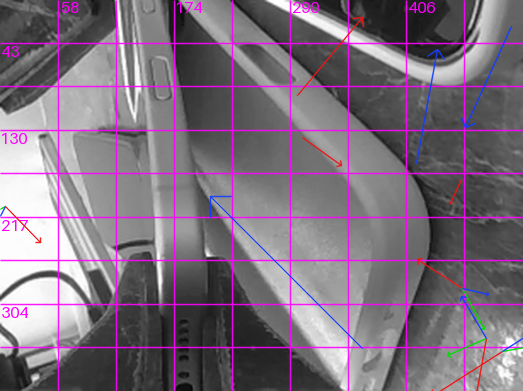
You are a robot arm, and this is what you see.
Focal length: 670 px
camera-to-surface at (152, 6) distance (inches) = 6.5
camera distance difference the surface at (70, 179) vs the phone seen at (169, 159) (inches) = 17.6
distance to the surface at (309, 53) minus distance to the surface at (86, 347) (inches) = 2.1
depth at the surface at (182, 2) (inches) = 6.6
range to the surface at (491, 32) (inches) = 3.2
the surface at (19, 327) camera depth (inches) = 31.7
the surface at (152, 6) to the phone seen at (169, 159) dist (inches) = 2.5
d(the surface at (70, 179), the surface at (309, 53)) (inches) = 17.8
